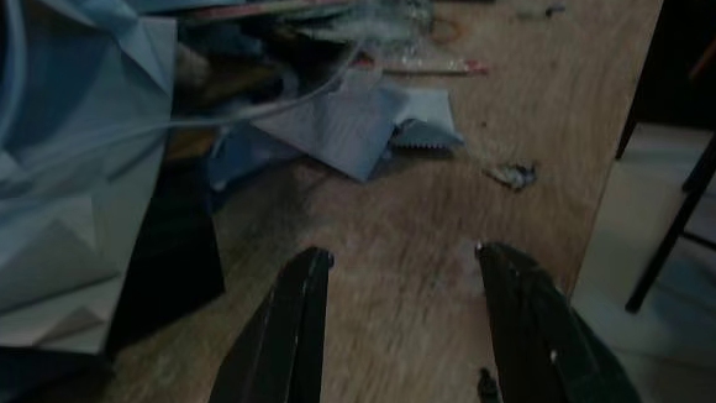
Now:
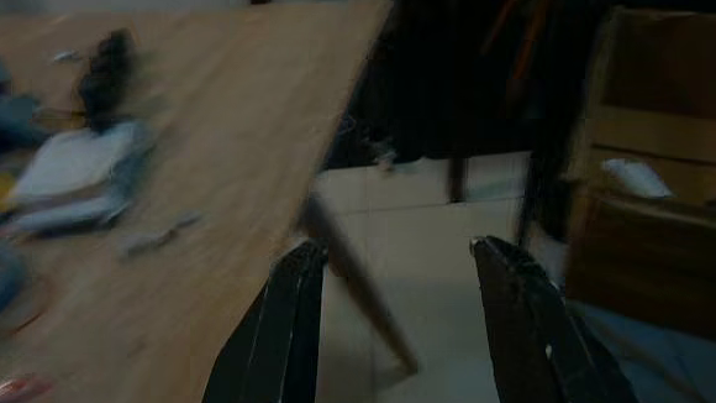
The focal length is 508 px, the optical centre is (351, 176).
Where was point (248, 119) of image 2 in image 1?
out of view
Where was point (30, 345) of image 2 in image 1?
[462, 51]
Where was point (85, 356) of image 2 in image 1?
[513, 63]
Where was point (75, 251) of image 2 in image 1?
[468, 9]
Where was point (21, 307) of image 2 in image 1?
[440, 31]
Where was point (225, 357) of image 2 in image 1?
on the gripper
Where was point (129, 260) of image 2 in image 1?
[519, 20]
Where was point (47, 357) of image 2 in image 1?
[481, 58]
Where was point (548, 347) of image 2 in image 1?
on the gripper
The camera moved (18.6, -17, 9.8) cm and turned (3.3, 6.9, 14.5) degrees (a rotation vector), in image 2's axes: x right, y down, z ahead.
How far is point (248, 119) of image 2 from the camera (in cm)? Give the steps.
Same point in image 1: out of view, so can't triangulate
Depth ≈ 40.7 cm
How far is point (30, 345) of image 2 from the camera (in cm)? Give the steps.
Same point in image 1: (462, 51)
Lens distortion: small
Corrected for the turn = (462, 51) rotated by (-3.3, -6.9, -14.5) degrees = (369, 68)
Shift in x = 369 − 30 = 339 px
Pixels from centre = 369 − 351 = 18 px
Depth = (focal length × move right − pixels from centre × move ahead) ÷ shift = (508 × 18.6 − 18 × 9.8) ÷ 339 = (9448.8 − 176.4) ÷ 339 = 9272.4 ÷ 339 = 27.4 cm
